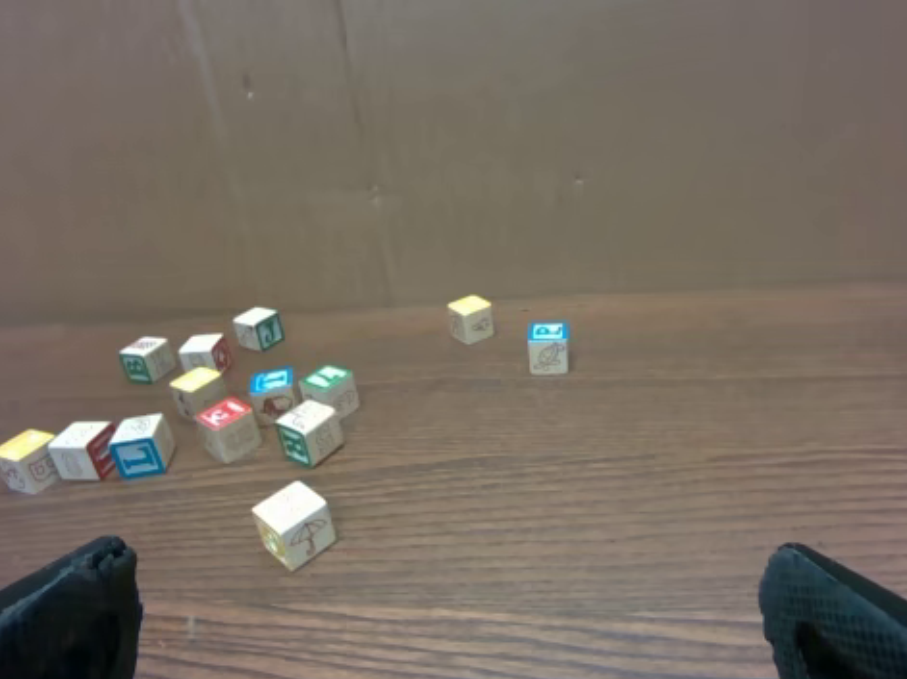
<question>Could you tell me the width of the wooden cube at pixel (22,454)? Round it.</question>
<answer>3 cm</answer>
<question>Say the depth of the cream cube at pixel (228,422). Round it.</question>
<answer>42 cm</answer>
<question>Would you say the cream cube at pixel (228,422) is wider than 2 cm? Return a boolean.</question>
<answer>true</answer>
